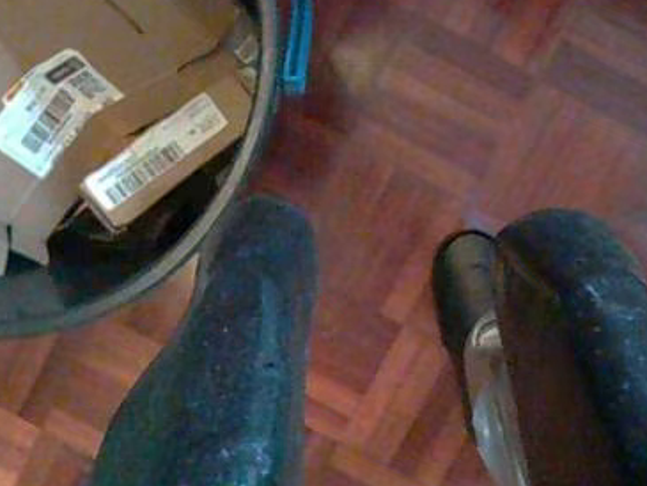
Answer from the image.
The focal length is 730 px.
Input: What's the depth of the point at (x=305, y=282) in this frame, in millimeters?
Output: Roughly 87 mm.
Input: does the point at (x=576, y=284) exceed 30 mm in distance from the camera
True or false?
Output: true
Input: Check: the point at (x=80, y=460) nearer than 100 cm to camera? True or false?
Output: true
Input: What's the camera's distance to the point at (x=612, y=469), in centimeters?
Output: It's roughly 6.3 cm from the lens.
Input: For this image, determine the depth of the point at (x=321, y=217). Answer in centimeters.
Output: I'd estimate 65.2 cm.
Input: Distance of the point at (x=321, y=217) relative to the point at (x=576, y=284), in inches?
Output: Approximately 22.7 in.
